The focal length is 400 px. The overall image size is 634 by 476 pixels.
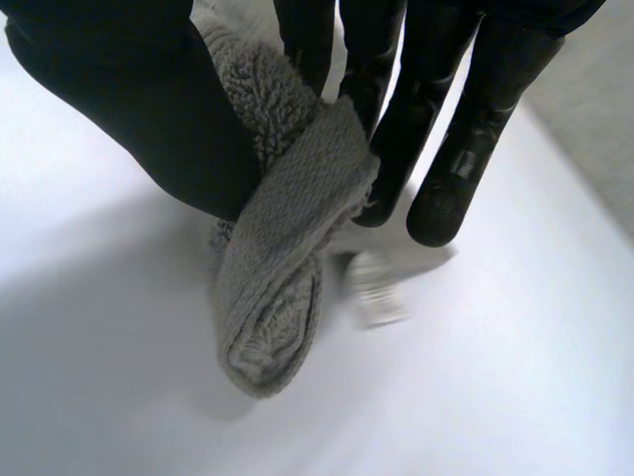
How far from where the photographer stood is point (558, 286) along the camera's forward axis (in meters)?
0.36

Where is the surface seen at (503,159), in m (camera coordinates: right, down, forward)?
(0.202, -0.085, 0.428)

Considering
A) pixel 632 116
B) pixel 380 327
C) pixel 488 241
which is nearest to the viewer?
pixel 380 327

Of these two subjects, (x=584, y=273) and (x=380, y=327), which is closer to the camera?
(x=380, y=327)

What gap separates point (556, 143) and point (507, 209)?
27.0 cm

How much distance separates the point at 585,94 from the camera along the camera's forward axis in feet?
1.75

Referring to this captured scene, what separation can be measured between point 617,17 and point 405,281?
0.49 m

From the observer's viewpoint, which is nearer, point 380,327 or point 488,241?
point 380,327

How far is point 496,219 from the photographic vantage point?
1.175 ft

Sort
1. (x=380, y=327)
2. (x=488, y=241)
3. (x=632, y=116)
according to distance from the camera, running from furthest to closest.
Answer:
(x=632, y=116) → (x=488, y=241) → (x=380, y=327)

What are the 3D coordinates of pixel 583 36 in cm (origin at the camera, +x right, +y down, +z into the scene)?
(35.0, -26.5, 51.6)

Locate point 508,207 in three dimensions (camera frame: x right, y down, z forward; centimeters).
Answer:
(18.4, -2.9, 38.0)

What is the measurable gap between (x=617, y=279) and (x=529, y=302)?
0.670ft

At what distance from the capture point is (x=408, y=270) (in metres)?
0.27

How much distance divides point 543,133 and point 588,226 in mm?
151

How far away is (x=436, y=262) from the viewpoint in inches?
11.35

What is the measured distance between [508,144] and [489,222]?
16.0 centimetres

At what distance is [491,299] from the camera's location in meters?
0.31

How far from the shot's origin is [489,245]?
33.4 centimetres

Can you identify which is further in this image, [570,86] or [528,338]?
[570,86]

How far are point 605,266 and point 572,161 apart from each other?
188 millimetres

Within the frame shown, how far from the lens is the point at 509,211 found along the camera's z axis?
0.38 metres

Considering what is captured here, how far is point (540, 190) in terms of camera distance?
445 mm
